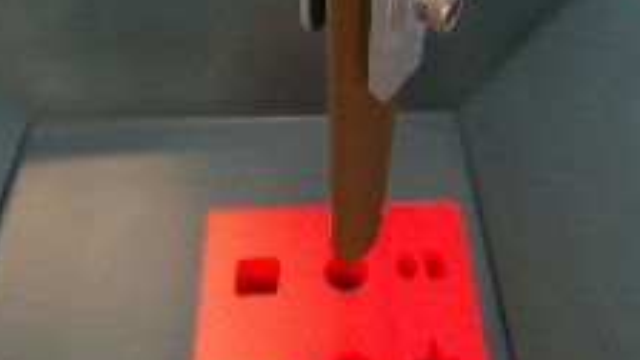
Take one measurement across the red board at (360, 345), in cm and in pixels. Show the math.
Actual span ~ 22.4 cm
Opposite edges: (195, 345), (484, 345)
Span in pixels = 484 - 195 = 289 px
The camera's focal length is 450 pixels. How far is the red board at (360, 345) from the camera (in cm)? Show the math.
Distance from the camera = focal length * actual span / span in pixels = 450 * 22.4 / 289 = 34.9 cm
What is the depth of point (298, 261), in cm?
37.4
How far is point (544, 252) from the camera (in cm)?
39.8
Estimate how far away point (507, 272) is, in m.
0.418
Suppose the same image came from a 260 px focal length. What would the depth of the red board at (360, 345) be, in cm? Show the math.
Distance from the camera = focal length * actual span / span in pixels = 260 * 22.4 / 289 = 20.2 cm
